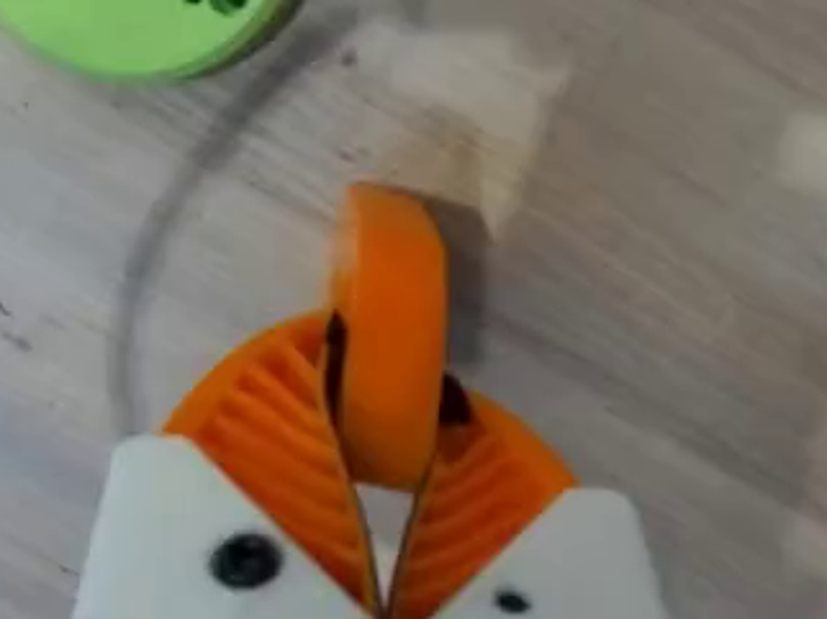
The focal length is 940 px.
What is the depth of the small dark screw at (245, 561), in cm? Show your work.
Physical size ~ 1.0 cm
Endpoints: (211, 561), (281, 561)
Size in pixels = 281 - 211 = 70 px
Depth = focal length * physical size / size in pixels = 940 * 1.0 / 70 = 13.4 cm
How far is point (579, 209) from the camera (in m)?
0.241
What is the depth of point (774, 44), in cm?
22.3
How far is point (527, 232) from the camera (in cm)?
24.4
